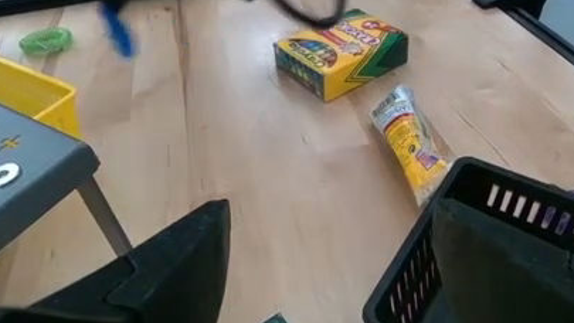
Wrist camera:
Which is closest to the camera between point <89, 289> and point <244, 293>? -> It's point <89, 289>.
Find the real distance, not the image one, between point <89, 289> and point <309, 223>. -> 22.7 centimeters
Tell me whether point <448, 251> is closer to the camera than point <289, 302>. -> yes
